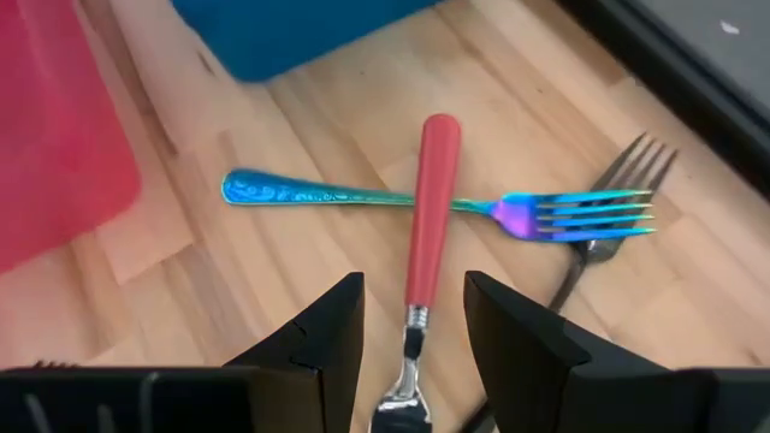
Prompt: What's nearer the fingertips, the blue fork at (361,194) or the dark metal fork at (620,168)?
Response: The blue fork

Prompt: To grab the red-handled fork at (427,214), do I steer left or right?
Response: Right

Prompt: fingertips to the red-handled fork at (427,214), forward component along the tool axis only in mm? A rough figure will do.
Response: 77 millimeters

